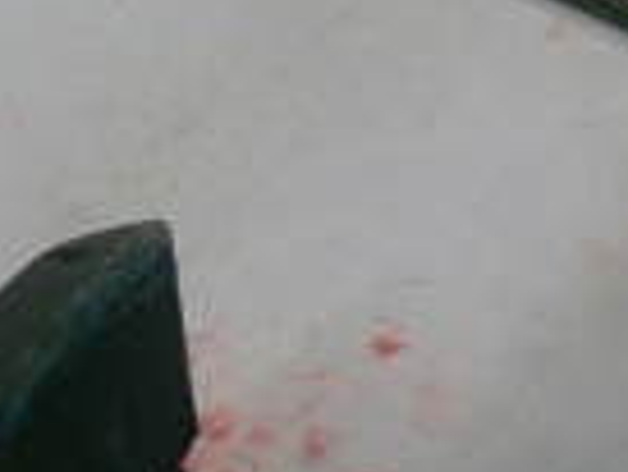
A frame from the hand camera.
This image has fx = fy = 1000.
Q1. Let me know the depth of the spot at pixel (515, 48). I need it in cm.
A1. The camera is 17.1 cm from the spot at pixel (515, 48).

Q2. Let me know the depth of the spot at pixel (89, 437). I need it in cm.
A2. The camera is 8.6 cm from the spot at pixel (89, 437).

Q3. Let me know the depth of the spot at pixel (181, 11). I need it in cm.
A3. The camera is 20.7 cm from the spot at pixel (181, 11).

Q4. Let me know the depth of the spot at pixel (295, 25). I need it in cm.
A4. The camera is 19.3 cm from the spot at pixel (295, 25).

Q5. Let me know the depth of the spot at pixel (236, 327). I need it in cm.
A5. The camera is 15.6 cm from the spot at pixel (236, 327).

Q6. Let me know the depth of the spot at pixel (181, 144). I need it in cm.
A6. The camera is 18.4 cm from the spot at pixel (181, 144).

